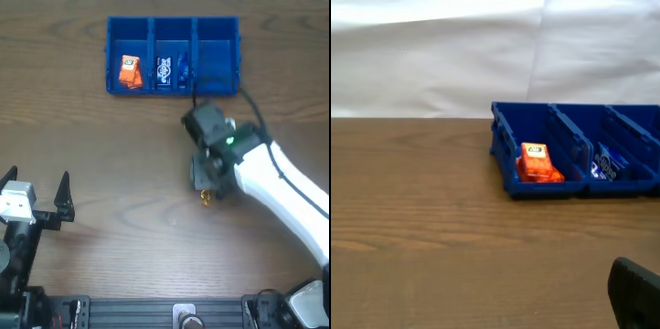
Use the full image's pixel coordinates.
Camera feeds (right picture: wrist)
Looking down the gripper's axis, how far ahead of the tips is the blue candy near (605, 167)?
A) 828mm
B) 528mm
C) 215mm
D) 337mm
D) 337mm
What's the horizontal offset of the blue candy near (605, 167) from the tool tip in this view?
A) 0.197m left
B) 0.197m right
B) 0.197m right
